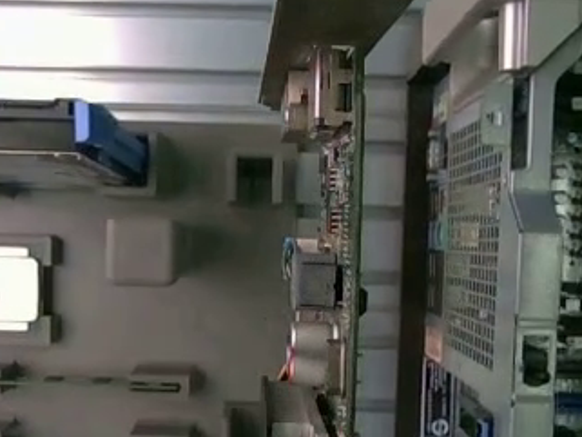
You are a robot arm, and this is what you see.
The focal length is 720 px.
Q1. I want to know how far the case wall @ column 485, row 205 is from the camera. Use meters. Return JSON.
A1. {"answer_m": 0.324}

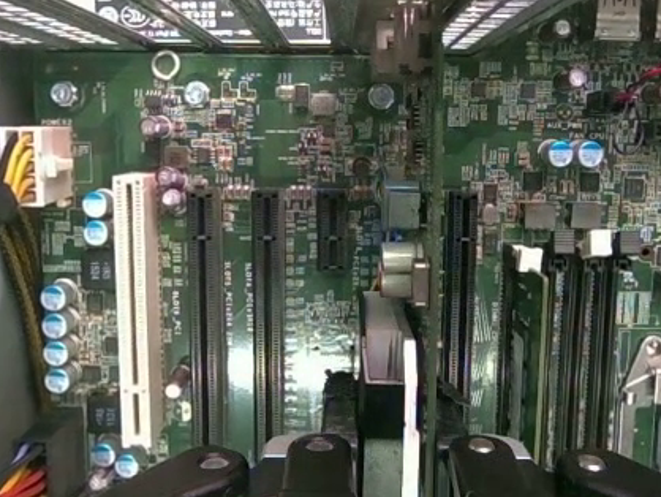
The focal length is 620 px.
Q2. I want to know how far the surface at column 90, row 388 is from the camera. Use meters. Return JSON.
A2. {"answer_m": 0.214}

